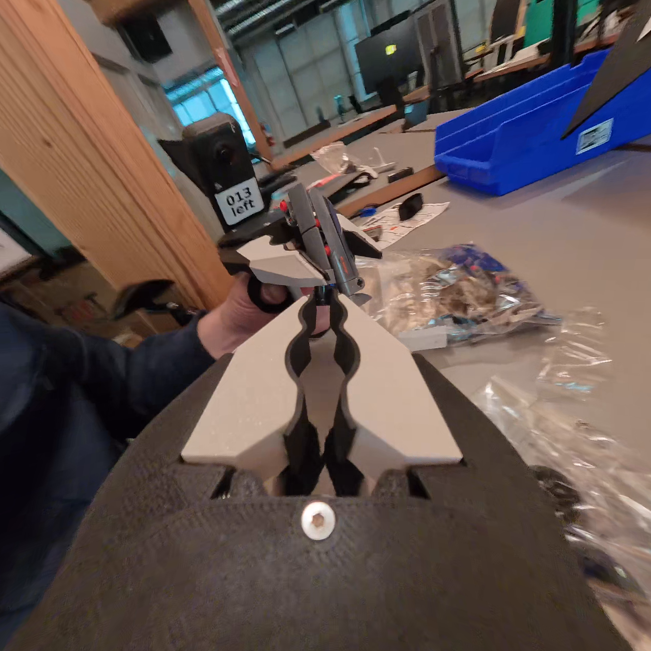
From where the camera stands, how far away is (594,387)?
19.4cm

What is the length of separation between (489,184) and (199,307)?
1.940 ft

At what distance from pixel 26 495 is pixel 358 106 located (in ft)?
18.818

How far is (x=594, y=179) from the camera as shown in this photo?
390 millimetres

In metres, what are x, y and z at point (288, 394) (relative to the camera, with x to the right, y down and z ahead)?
(-0.010, 0.019, 0.079)

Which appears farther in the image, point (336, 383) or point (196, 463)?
point (336, 383)

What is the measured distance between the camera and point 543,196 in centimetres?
40.7

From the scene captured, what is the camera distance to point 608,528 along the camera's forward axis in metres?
0.143

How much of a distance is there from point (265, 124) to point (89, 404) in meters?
5.406

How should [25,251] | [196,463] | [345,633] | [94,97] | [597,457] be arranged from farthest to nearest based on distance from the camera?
[25,251] > [94,97] > [597,457] > [196,463] > [345,633]

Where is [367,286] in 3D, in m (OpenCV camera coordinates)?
(0.054, -0.050, 0.363)

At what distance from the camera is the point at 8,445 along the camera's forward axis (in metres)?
0.202

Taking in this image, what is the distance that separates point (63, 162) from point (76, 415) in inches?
17.27

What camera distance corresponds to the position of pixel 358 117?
1989 mm

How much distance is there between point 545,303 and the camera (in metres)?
0.263

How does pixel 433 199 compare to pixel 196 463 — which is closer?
pixel 196 463

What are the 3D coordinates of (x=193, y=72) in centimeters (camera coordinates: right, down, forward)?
(-224.7, -431.9, 480.6)

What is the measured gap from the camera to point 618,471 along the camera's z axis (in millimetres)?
156

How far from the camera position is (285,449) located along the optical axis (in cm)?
7.0

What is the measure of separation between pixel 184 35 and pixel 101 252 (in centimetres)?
614.7

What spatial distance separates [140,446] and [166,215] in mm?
592

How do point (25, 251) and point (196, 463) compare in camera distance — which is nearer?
point (196, 463)

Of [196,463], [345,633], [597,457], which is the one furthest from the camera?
[597,457]
